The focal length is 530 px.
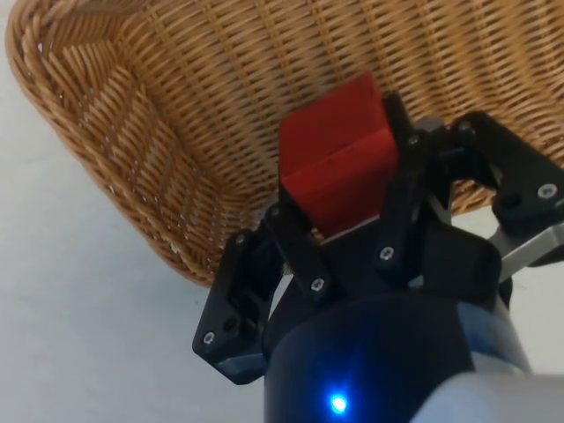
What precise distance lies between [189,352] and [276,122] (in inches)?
9.95

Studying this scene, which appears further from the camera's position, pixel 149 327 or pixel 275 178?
pixel 149 327

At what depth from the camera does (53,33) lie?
0.245m

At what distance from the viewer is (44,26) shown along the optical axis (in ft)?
0.785

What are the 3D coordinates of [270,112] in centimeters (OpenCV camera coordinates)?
(-0.8, -6.4, 31.5)

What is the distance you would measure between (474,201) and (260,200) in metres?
0.132

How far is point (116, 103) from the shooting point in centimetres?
28.9

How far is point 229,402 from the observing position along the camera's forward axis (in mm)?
535

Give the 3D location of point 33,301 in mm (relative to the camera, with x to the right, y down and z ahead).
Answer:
(-199, 64, 431)

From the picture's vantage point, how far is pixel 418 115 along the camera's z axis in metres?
0.317

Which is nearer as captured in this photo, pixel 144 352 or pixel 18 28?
pixel 18 28

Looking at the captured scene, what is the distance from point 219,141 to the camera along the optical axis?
326mm

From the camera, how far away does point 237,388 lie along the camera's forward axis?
0.519m

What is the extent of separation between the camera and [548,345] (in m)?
0.481

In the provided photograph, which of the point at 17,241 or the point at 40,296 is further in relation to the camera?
the point at 40,296

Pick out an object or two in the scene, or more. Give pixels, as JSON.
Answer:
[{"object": "cube", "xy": [337, 161]}]

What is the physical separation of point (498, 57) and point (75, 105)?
0.224 meters

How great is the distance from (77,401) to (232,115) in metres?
0.362
